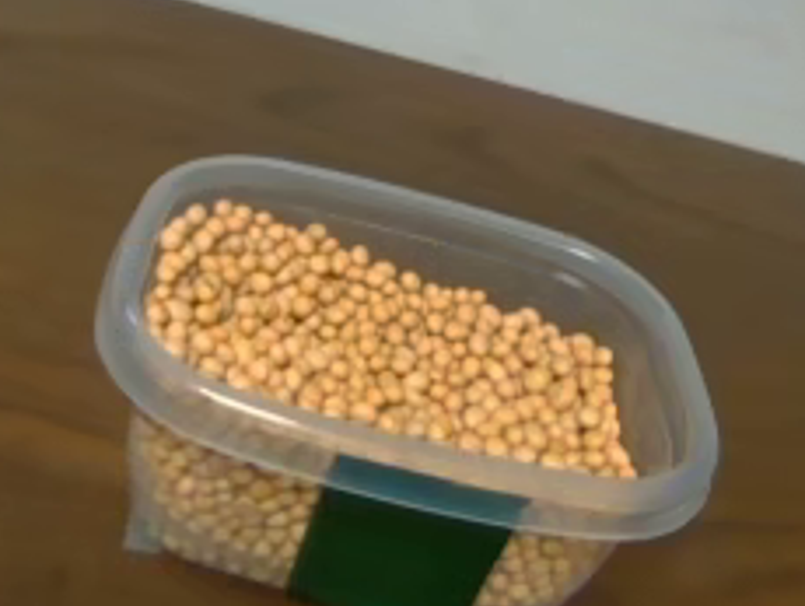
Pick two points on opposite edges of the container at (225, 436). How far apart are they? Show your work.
Actual size ≈ 14.7 cm
Opposite edges: (97, 326), (708, 479)
Size in pixels = sqrt((708 - 97)^2 + (479 - 326)^2) = 630 px
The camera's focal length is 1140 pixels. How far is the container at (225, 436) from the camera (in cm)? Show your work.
Depth = focal length * actual size / size in pixels = 1140 * 14.7 / 630 = 26.6 cm
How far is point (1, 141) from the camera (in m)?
0.449
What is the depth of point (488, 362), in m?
0.316
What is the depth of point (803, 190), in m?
0.622
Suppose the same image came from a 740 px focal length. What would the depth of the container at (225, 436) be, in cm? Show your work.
Depth = focal length * actual size / size in pixels = 740 * 14.7 / 630 = 17.3 cm
